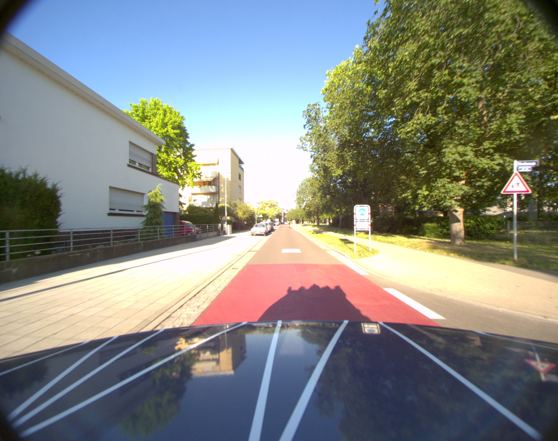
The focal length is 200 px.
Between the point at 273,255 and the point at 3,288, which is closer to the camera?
the point at 3,288

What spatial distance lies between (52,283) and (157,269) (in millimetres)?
2400

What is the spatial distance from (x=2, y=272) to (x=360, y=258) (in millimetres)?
10867

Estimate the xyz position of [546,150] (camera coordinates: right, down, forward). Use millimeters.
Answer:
(10586, -2867, 7791)

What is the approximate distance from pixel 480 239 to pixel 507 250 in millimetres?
3811

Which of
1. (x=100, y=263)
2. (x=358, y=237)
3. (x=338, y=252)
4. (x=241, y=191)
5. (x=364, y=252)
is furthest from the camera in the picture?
(x=241, y=191)

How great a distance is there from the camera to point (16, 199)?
5.15 metres

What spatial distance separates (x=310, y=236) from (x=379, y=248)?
34.2 feet

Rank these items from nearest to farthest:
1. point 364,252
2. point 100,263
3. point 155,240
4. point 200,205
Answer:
point 100,263 < point 364,252 < point 155,240 < point 200,205

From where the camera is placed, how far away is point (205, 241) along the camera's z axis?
1583 centimetres

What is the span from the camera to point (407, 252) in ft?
30.4

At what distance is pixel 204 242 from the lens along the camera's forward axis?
14.8 meters

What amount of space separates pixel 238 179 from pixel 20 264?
3809cm

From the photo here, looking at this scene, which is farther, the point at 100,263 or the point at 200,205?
the point at 200,205

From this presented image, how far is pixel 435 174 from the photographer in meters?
8.74

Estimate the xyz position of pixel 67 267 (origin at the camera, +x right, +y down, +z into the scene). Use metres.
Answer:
(-6.43, 1.36, 5.92)

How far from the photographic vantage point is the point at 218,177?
36.6 m

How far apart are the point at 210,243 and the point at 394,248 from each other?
12.2 m

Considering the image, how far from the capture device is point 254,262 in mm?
8611

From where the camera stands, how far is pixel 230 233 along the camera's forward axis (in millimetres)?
22524

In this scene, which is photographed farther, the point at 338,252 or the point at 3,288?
the point at 338,252

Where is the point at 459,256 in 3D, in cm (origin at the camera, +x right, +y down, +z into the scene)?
(716, 137, 780)

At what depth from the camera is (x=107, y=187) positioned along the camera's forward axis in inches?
421
